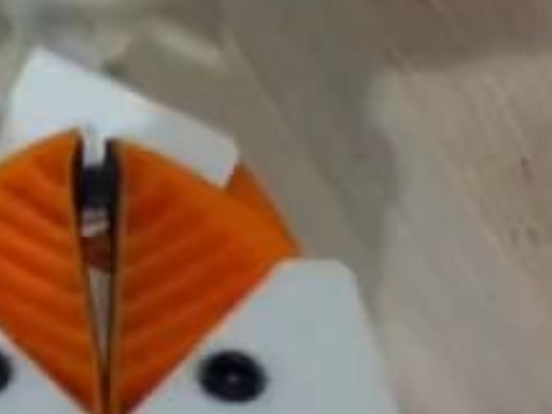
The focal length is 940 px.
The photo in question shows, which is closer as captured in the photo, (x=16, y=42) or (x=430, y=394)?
(x=16, y=42)

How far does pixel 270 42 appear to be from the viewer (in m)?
0.375

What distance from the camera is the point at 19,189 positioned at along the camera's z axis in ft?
0.510

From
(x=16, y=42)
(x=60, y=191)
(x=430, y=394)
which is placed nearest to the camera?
(x=60, y=191)

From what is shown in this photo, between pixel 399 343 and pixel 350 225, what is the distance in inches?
2.05

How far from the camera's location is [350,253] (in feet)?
1.296

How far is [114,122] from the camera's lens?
207mm

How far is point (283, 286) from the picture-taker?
0.139 m

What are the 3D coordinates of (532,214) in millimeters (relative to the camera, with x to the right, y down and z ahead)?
(97, 2, 395)

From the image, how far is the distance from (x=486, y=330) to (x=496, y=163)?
67 mm

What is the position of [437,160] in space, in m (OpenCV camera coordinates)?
(0.061, -0.019, 0.388)

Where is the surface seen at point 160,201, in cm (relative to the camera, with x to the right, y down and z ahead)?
(-1.9, -0.1, 15.6)

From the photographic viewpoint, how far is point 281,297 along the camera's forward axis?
13.8 cm

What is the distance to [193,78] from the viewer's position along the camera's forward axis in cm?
37.7

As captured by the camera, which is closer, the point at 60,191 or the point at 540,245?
the point at 60,191

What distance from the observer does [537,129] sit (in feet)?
1.272

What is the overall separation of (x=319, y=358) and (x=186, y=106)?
0.261 meters

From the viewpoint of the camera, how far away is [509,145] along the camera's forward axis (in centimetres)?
38.8

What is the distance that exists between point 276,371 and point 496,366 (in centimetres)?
29.7

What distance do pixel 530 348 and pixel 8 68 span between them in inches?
9.29

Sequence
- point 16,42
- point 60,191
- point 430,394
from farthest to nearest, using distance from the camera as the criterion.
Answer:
point 430,394 → point 16,42 → point 60,191

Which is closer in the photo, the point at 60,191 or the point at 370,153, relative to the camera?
the point at 60,191

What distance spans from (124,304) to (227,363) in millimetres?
19
